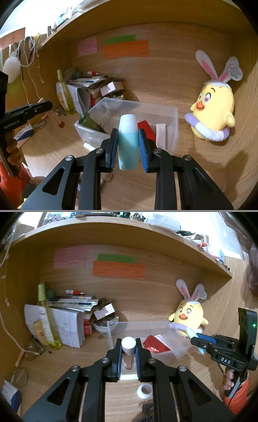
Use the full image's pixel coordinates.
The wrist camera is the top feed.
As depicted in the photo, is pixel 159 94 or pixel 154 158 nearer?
pixel 154 158

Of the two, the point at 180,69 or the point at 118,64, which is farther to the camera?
the point at 118,64

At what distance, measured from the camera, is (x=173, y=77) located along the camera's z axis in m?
0.320

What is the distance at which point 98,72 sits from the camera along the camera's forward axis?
455 mm

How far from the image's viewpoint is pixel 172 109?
28.1cm

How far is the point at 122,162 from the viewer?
0.097 m

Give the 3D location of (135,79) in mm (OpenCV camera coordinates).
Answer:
(33, -113, 395)

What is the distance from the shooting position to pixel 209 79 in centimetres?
25.1

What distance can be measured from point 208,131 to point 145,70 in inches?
11.66

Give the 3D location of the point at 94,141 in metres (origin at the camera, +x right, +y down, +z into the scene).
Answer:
(-0.090, 0.092, 0.250)

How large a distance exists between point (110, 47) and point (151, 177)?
0.466 metres

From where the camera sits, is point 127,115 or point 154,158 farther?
point 127,115

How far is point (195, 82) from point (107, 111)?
0.349 meters

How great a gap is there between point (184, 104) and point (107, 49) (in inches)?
15.38

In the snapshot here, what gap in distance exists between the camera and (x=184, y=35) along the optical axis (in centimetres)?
22.2

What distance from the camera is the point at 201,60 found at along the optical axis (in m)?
0.223

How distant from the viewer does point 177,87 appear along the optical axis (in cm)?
33.2

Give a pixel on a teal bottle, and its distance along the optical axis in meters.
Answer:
(128, 142), 0.104 meters

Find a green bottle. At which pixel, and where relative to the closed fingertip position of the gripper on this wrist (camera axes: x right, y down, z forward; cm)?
[90,123], offset (-9.5, 0.6, 11.3)
